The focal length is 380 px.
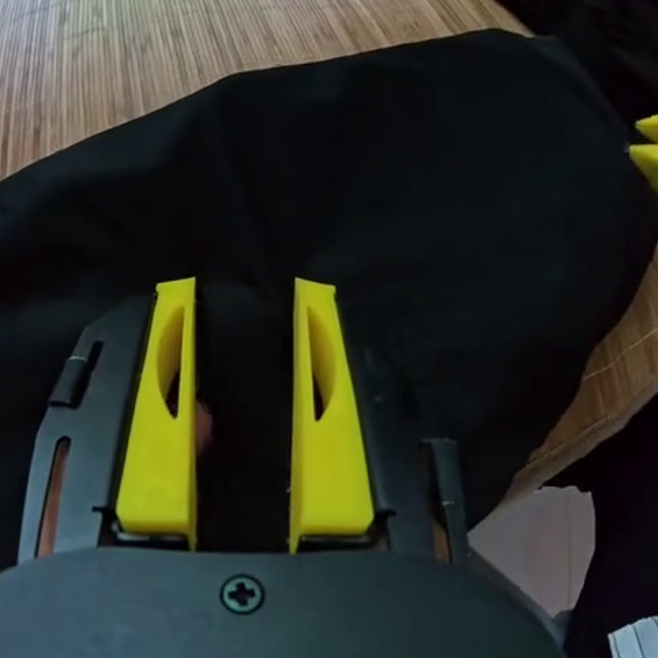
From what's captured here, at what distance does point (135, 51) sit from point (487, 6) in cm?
41.9

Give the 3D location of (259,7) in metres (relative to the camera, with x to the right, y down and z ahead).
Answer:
(-0.048, -0.286, 0.266)

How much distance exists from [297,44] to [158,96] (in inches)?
5.07

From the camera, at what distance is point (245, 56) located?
252 mm

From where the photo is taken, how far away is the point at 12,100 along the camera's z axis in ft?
0.633

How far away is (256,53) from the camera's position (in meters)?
0.256

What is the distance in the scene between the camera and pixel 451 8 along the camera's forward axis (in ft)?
1.097

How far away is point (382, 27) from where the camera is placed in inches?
11.71

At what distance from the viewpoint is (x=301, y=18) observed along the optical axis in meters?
0.276

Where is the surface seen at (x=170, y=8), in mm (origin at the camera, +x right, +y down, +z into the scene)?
(-123, -279, 241)

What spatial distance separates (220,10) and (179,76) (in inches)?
3.80

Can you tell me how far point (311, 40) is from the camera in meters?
0.273

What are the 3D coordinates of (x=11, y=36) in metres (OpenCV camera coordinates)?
(-0.270, -0.263, 0.197)

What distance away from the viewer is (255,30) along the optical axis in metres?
0.260

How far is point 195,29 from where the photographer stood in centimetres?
24.4
